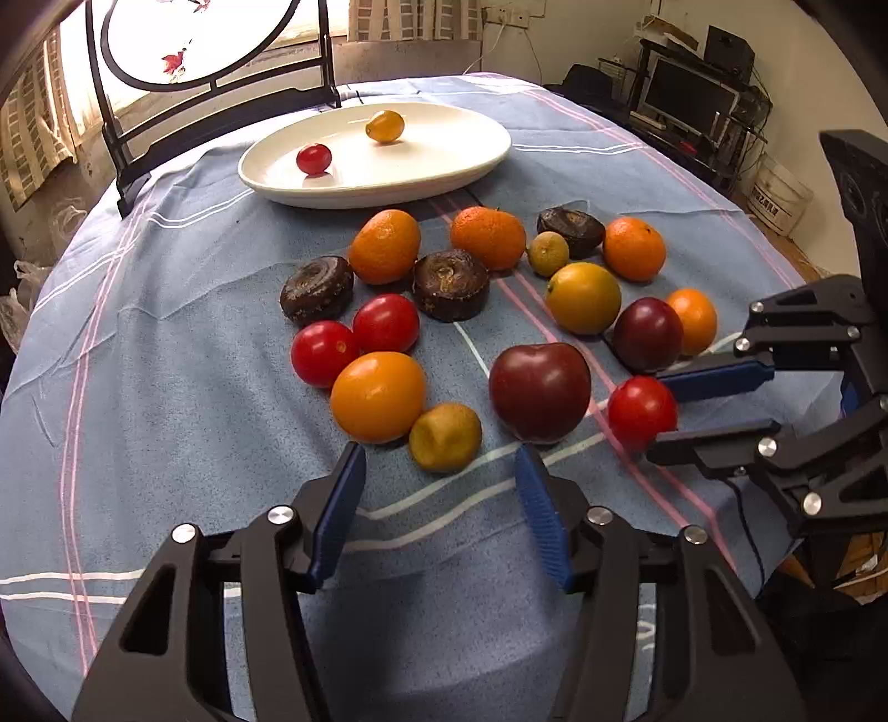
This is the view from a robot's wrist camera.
**Find the distance between the red tomato at (325, 347) and the camera. (Unit: centimetres)**
13.2 cm

**How much is the width of the orange fruit at (377, 397), in centimetres?**
3.5 cm

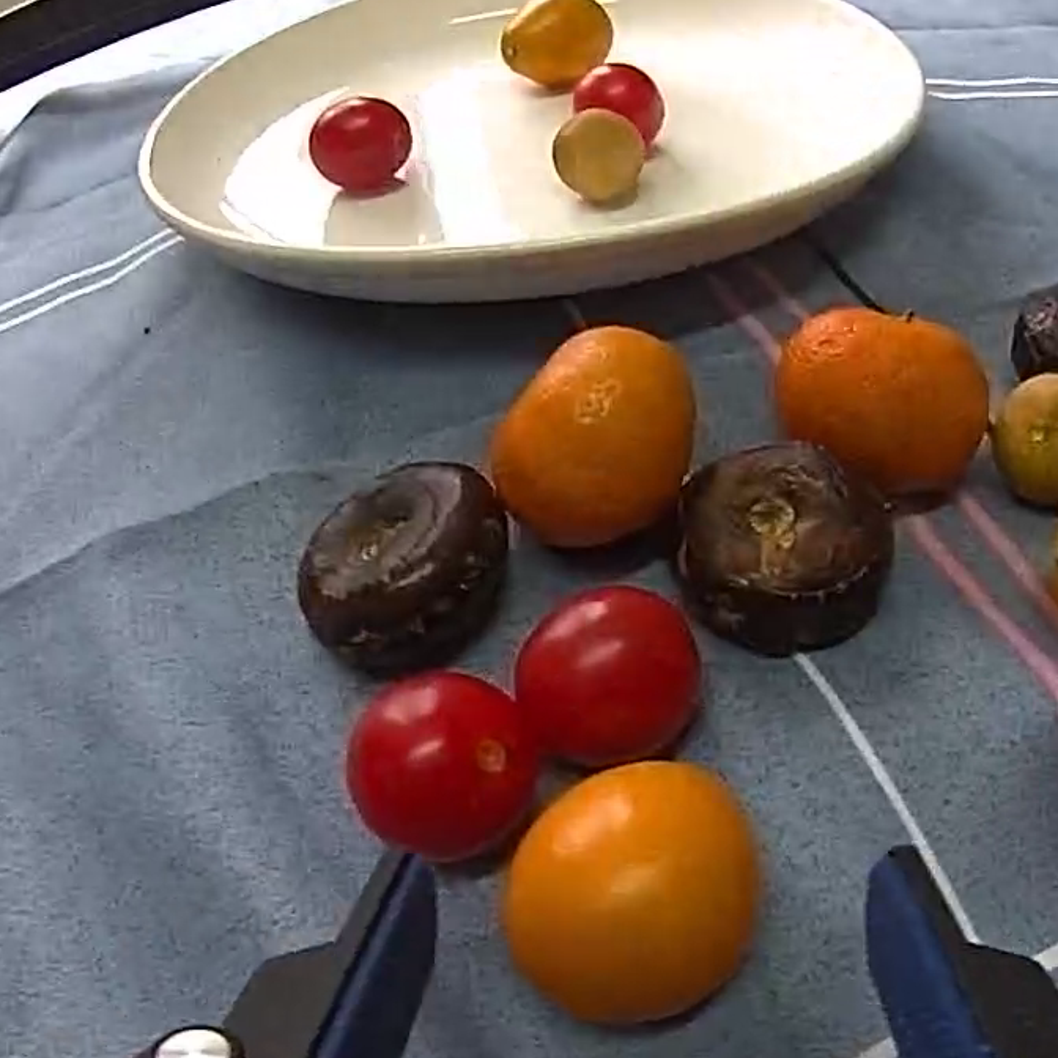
**Find the distance between the orange fruit at (630, 890) and the camera. (Unit: centimetres)**
12.3 cm

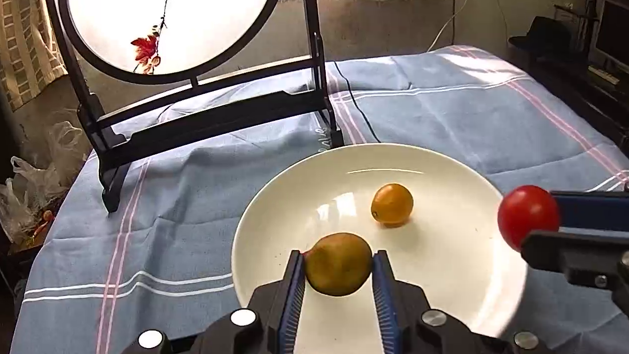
**Find the distance between the black stand at (115, 150) and the camera. (Unit: centimetres)**
37.5 cm

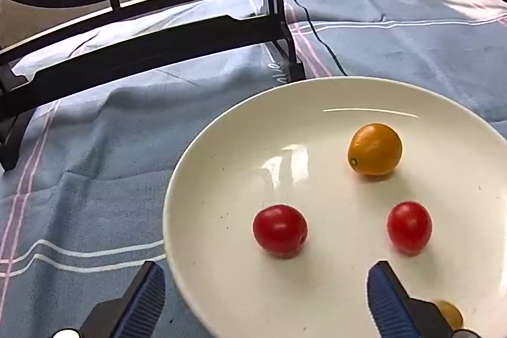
**Find the distance between the red tomato at (278, 226) and the camera. (Unit: centimetres)**
20.7 cm

